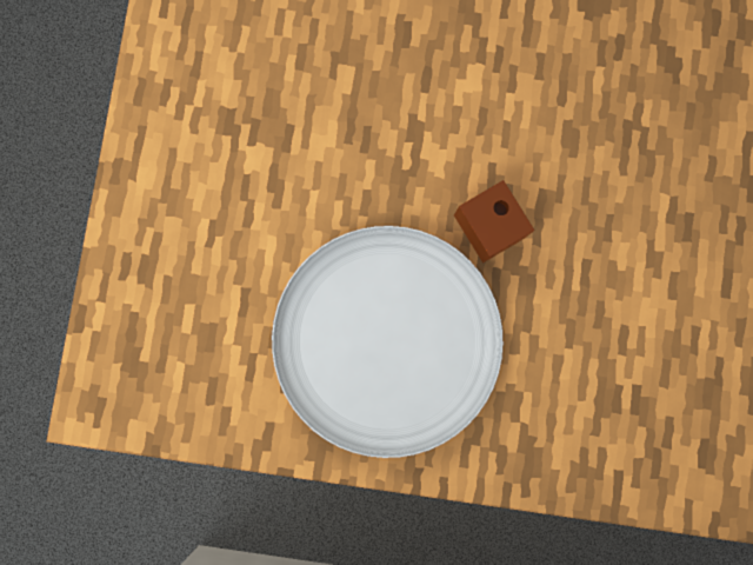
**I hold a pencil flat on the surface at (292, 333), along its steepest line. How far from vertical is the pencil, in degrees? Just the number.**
71

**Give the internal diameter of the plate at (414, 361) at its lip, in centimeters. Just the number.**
24.2

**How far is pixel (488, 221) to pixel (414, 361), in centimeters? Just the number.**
17.0

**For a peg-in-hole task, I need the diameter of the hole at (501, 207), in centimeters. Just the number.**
1.6

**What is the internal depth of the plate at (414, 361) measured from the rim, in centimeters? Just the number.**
1.8

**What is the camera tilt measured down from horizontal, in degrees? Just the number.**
84

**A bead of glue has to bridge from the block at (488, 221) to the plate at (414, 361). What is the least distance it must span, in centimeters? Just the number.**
1.4

